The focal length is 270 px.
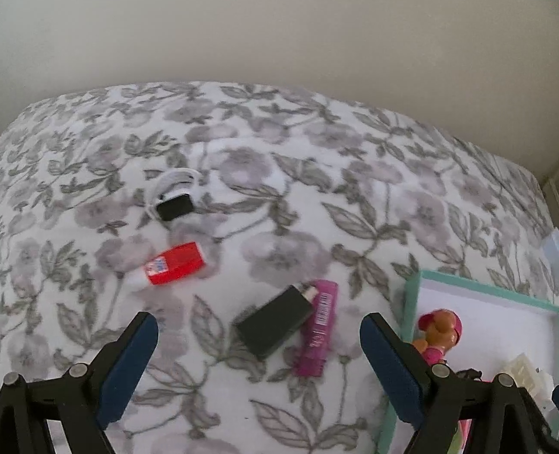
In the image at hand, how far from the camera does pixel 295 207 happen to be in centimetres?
26.6

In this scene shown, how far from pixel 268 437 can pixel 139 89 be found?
1.806ft

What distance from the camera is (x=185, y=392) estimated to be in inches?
6.74

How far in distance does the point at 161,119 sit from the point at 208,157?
0.131m

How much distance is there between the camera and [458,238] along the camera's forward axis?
0.261 metres

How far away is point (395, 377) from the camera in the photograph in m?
0.076

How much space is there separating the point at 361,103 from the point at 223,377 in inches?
16.25

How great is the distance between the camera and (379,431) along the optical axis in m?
0.159

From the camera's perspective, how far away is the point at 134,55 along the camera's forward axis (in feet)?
1.268

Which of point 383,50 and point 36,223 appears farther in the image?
point 383,50

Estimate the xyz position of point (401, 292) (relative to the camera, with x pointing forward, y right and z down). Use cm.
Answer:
(22.5, 11.5, 5.9)

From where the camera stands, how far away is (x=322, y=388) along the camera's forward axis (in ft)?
0.591

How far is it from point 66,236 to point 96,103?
313 mm

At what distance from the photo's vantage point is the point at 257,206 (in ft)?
0.869

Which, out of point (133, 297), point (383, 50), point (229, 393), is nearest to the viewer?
point (229, 393)

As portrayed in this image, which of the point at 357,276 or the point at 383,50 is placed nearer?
the point at 357,276

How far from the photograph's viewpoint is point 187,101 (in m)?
0.368

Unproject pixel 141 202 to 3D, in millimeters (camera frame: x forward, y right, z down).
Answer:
(259, -149, -28)

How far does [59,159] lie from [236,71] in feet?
1.094

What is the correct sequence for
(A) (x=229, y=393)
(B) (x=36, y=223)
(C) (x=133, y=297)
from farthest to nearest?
1. (B) (x=36, y=223)
2. (C) (x=133, y=297)
3. (A) (x=229, y=393)

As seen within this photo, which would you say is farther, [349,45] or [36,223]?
[349,45]

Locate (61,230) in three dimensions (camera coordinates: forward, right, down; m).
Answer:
(0.234, -0.253, 0.000)

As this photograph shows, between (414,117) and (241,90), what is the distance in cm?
30.0
